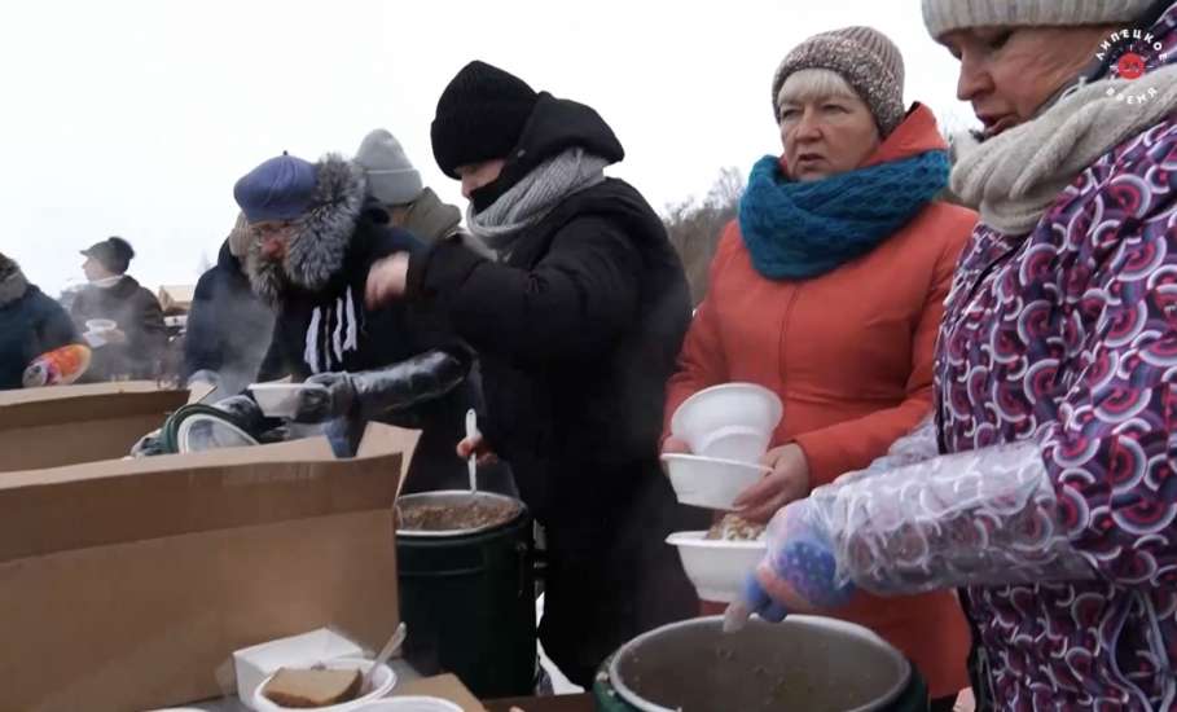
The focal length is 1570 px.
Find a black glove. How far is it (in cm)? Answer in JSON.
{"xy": [383, 387], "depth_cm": 312.2}
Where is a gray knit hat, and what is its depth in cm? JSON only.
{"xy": [855, 67], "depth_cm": 258.9}
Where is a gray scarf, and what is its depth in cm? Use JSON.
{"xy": [535, 197], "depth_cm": 268.8}
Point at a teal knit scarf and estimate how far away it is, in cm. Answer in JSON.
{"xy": [833, 212], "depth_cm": 252.5}
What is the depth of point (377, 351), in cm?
327.7
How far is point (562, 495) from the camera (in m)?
2.750
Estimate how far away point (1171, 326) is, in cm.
163.1
